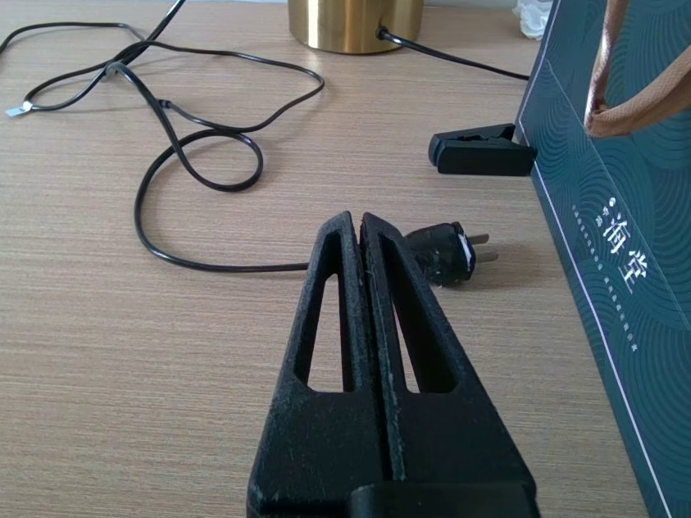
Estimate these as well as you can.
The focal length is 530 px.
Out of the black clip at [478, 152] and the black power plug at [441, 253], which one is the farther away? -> black clip
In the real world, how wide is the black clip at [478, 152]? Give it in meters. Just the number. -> 0.031
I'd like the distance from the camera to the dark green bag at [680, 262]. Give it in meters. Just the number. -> 0.190
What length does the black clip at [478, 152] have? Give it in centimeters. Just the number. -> 6.7
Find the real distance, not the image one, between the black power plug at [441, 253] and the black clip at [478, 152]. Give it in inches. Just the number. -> 4.1
